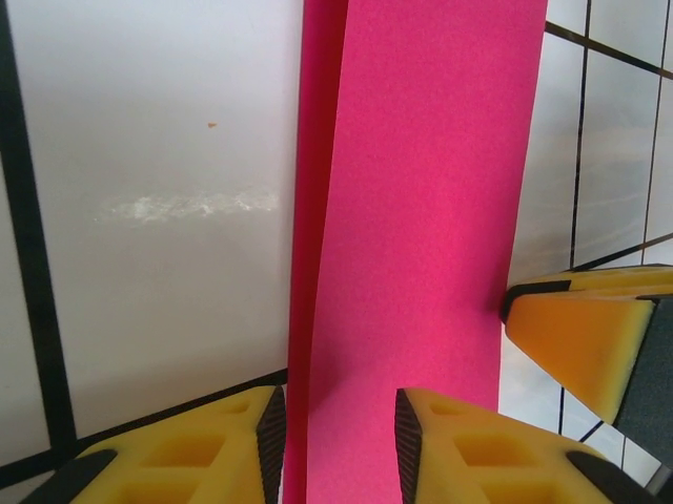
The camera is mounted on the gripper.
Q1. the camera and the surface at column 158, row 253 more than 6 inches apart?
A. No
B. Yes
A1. A

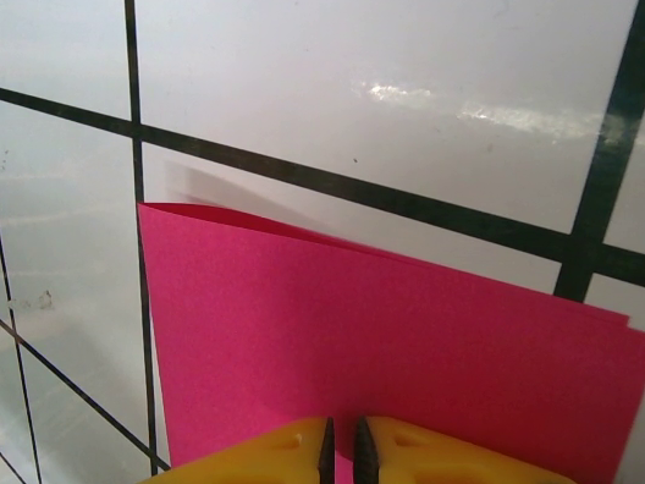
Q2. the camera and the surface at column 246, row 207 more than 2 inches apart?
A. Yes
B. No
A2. A

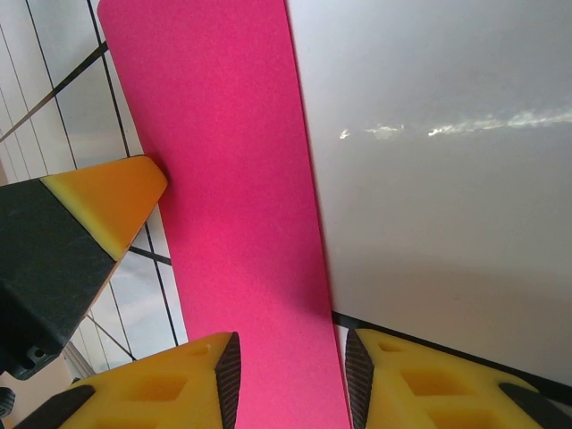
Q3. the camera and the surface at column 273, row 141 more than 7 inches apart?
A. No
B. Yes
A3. A

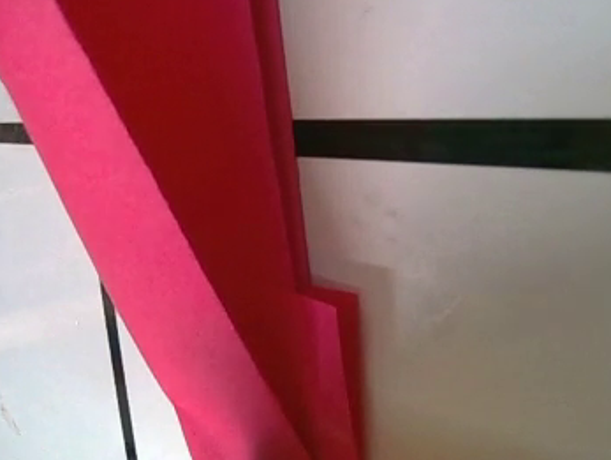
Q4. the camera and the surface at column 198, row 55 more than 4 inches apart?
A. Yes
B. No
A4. B

